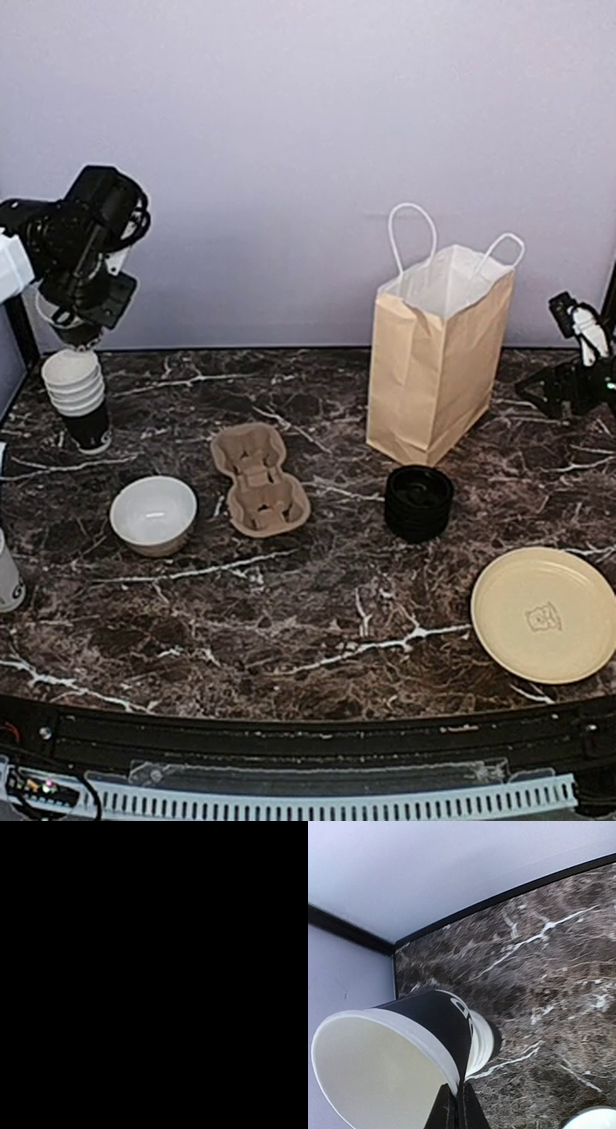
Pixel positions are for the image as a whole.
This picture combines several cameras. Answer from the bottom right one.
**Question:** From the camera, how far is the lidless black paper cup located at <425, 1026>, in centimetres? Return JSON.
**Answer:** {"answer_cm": 10.1}

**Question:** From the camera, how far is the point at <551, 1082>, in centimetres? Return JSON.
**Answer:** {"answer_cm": 30.6}

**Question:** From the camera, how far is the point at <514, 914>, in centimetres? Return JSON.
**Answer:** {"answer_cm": 40.6}

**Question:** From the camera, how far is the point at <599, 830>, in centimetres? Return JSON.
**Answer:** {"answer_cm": 28.7}

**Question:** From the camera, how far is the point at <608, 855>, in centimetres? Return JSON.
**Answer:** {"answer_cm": 34.2}

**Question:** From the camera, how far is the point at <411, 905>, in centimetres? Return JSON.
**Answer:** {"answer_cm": 43.9}

